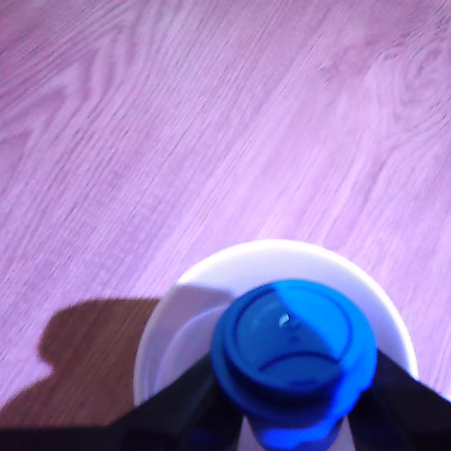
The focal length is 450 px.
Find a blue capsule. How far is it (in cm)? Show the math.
Pixel: (294, 341)
Opposite edges: (238, 405), (365, 316)
Size in pixels = √((365 − 238)² + (405 − 316)²) = 155 px
Actual size ≈ 3.0 cm
Depth = focal length × actual size / size in pixels = 450 × 3.0 / 155 = 8.7 cm
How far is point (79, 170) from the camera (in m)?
0.243
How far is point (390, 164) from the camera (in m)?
0.261
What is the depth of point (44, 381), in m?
0.197
